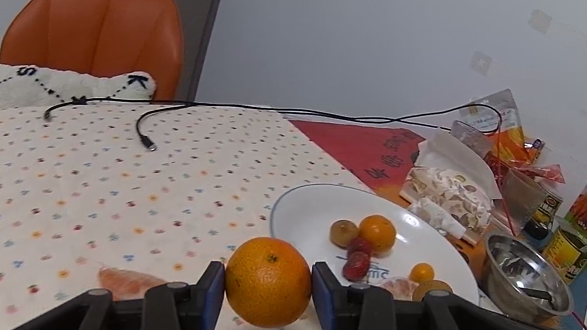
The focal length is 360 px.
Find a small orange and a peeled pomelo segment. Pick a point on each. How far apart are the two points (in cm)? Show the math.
Small orange: at (376, 229), depth ≈ 33.3 cm
Peeled pomelo segment: at (127, 284), depth ≈ 21.0 cm
Gap in the image plane ≈ 19.4 cm
Depth gap = 33.3 - 21.0 = 12.3 cm
Distance = √(gap in the image plane² + depth gap²) = √(19.4² + 12.3²) = 23.0 cm
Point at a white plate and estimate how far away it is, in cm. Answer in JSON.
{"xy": [304, 212], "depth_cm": 34.2}
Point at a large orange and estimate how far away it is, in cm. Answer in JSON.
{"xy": [266, 275], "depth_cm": 14.1}
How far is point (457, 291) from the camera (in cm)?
29.4
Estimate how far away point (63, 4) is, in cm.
70.1
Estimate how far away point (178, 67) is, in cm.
77.9
